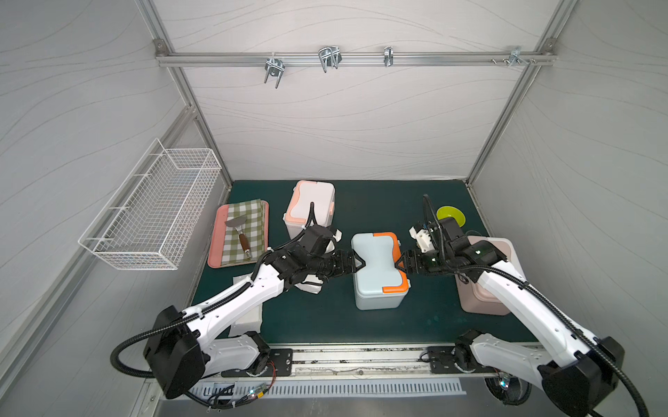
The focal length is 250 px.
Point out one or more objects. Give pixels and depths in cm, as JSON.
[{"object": "spatula with wooden handle", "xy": [241, 221], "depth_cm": 108.1}]
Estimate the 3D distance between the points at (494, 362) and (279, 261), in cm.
54.9
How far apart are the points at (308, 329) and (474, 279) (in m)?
0.526
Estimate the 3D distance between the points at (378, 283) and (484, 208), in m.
0.734
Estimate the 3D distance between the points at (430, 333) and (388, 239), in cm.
32.5
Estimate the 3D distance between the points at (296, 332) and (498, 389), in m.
0.617
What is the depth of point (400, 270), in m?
0.718
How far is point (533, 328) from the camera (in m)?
0.453
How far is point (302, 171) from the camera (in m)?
1.239
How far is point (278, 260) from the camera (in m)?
0.563
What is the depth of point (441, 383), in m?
0.723
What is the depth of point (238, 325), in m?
0.815
